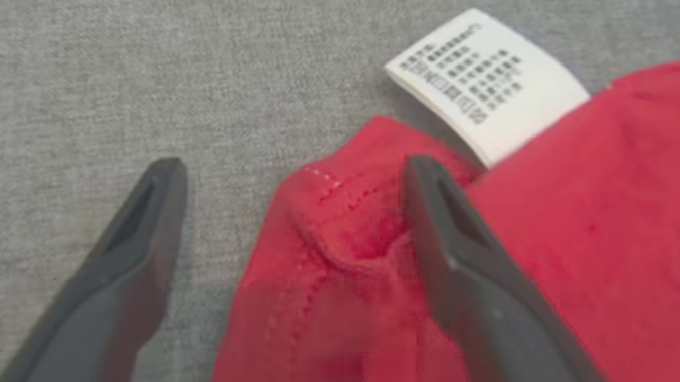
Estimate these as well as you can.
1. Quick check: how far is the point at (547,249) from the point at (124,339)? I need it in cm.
about 7.7 cm
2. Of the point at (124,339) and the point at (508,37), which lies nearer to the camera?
the point at (124,339)
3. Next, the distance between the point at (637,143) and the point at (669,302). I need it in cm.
about 3.2 cm
